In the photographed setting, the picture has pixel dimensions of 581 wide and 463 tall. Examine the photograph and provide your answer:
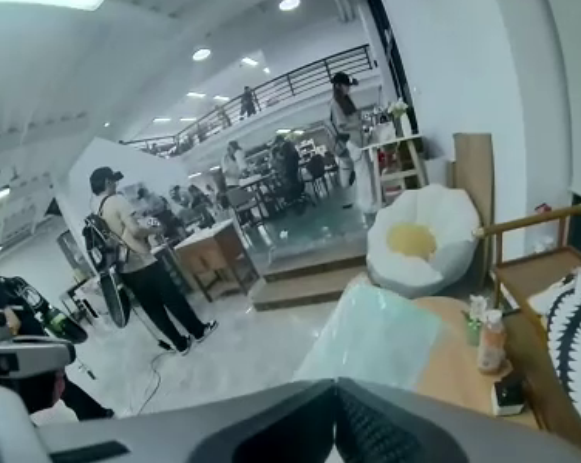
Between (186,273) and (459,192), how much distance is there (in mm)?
3379

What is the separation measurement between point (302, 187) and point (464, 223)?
10.162 ft

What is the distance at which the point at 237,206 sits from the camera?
4.003 meters

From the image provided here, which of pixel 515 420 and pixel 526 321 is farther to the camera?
pixel 526 321

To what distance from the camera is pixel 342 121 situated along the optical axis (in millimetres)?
2398

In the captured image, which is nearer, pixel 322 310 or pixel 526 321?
pixel 526 321

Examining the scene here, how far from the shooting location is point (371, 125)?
2360mm

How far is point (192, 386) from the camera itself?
1.532 metres

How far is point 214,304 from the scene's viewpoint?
2.675 meters

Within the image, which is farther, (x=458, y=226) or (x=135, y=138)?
(x=135, y=138)

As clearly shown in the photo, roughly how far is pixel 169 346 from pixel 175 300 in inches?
23.78

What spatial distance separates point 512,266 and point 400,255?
101.8 cm

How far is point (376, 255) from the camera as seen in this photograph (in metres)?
1.653

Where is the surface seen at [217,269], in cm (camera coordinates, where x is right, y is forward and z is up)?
(-80.4, 254.2, -39.6)

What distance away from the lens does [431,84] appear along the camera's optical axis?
169.4 cm

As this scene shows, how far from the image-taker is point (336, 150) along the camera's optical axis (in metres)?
2.609

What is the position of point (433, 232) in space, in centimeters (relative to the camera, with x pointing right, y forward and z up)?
(105.3, 154.2, 2.0)

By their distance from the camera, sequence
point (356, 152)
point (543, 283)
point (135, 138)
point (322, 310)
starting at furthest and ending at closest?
point (135, 138), point (356, 152), point (322, 310), point (543, 283)

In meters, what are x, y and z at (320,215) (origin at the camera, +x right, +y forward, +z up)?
(0.444, 3.528, 0.249)

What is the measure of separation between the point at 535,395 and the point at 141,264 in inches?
94.96

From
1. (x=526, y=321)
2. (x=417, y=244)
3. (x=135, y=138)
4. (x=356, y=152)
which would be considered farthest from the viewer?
(x=135, y=138)

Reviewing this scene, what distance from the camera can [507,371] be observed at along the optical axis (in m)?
0.403

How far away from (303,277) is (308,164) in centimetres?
273.5
